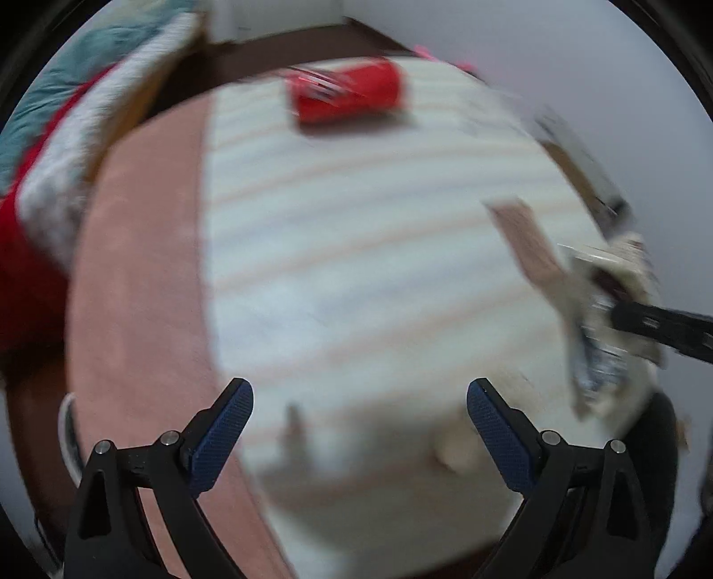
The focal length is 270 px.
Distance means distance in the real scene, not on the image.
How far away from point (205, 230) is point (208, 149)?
11.5 cm

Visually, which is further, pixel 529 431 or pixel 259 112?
pixel 259 112

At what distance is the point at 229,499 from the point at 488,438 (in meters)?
0.168

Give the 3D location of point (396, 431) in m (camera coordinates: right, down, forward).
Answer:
(0.023, 0.080, 0.156)

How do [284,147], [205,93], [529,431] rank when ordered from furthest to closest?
[205,93] > [284,147] > [529,431]

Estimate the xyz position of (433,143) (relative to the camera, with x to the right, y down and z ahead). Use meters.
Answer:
(0.074, -0.159, 0.233)

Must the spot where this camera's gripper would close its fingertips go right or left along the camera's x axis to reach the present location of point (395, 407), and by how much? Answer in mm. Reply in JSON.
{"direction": "right", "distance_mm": 23}

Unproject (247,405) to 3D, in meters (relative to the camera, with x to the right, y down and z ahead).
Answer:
(-0.048, 0.044, 0.105)

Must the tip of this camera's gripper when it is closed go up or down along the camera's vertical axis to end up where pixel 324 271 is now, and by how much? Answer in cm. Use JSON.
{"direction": "up", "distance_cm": 5.6}

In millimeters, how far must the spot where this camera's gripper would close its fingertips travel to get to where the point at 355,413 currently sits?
44

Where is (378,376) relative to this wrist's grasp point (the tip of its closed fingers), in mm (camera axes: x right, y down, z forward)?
(12, 11, 36)

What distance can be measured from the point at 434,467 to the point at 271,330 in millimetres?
140

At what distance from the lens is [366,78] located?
192 mm

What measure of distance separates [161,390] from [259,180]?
0.189m

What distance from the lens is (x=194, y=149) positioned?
22.7 centimetres

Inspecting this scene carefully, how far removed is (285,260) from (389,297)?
77 mm

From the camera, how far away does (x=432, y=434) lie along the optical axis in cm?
15.4

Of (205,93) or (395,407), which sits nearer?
(395,407)

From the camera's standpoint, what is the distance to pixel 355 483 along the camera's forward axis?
0.145m

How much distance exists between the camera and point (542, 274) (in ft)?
0.633

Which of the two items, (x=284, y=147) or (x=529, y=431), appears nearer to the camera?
(x=529, y=431)

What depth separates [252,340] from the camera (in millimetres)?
170

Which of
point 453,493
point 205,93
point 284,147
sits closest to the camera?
point 453,493

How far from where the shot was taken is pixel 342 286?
0.601 feet

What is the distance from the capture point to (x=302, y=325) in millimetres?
174

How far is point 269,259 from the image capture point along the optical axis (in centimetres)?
18.8

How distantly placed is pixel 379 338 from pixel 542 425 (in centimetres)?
14.5
